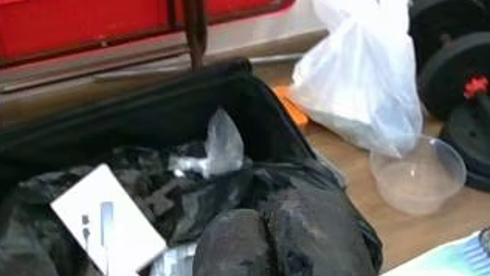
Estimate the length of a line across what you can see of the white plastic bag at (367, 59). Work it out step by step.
Real span: about 21.2 cm
Edge pixels: (303, 58), (413, 60)
Apparent span = sqrt((413 - 303)^2 + (60 - 58)^2) = 110 px
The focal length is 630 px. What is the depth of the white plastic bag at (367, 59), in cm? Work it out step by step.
Distance from the camera = focal length * real span / apparent span = 630 * 21.2 / 110 = 121.4 cm
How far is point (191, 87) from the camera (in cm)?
95.8
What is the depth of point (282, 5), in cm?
127.2
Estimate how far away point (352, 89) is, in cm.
123.6
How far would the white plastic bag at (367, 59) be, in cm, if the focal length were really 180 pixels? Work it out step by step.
Distance from the camera = focal length * real span / apparent span = 180 * 21.2 / 110 = 34.7 cm
